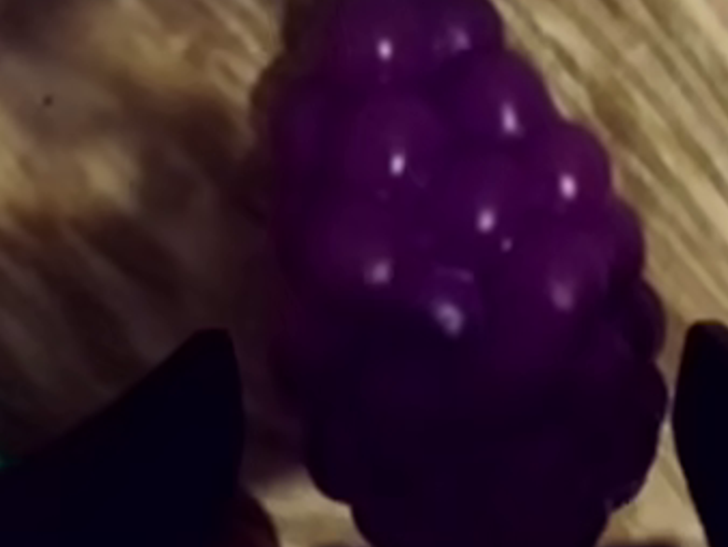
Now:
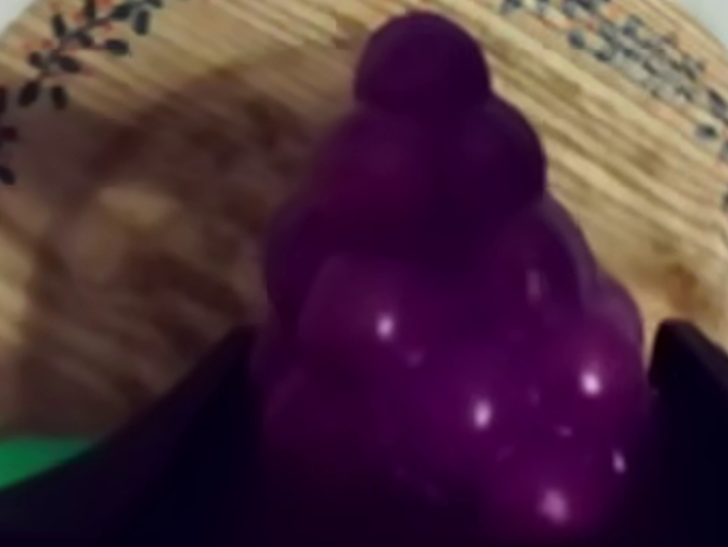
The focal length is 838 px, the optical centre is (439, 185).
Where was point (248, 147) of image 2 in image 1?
[246, 43]
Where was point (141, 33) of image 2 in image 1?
out of view
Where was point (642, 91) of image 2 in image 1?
out of view
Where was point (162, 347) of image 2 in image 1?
[47, 308]
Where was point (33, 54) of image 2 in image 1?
out of view
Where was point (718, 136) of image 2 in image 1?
out of view
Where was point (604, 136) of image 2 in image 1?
out of view
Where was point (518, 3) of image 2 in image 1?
out of view
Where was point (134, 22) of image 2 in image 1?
out of view
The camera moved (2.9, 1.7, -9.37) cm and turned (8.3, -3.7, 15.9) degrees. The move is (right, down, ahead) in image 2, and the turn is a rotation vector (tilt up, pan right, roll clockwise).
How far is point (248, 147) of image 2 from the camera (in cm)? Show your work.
Match in image 1: (246, 43)
Lens distortion: small
Without the rotation = (246, 43) rotated by (-8.3, 3.7, -15.9) degrees = (289, 215)
Parallax in y = 215 - 147 = 68 px
Pixels from centre = 215 - 185 = 30 px
Depth = (focal length · move down - pixels from centre · move ahead) / parallax = (838 · 1.7 - 30 · (-9.37)) / 68 = (1424.6 - (-281.1)) / 68 = 1705.7 / 68 = 25.1 cm
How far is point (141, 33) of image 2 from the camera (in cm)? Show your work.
Match in image 1: out of view, so can't triangulate
Estimated depth ≈ 24.4 cm
